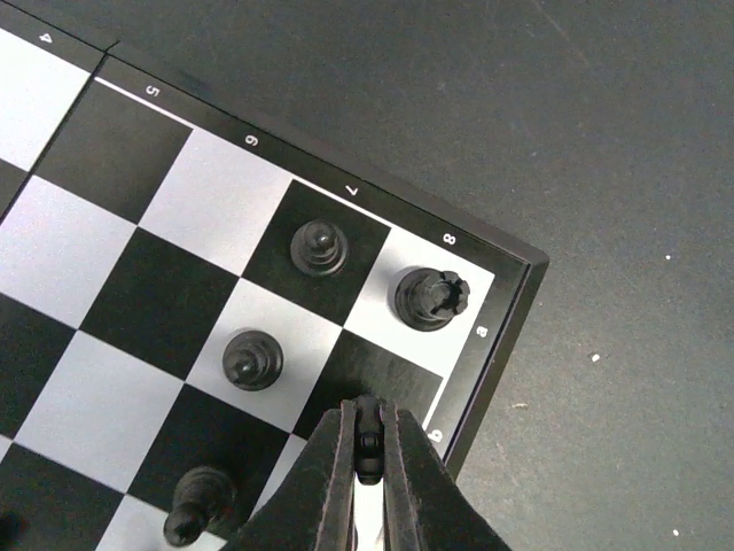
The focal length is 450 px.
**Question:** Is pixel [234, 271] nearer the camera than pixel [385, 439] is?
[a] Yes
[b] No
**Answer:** b

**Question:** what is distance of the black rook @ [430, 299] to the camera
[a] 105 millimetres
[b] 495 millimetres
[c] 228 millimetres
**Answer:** a

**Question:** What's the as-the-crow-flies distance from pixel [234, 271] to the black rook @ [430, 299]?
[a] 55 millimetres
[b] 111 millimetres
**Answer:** a

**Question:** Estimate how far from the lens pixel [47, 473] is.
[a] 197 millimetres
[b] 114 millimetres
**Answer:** b

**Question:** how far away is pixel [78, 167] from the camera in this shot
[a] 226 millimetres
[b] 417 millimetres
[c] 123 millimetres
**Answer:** c

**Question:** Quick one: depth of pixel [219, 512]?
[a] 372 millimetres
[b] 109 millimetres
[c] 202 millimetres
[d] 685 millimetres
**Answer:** b

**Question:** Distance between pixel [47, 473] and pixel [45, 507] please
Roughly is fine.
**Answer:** 8 millimetres

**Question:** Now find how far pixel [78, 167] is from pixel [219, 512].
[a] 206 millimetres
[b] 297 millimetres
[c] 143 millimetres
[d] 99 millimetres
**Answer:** d

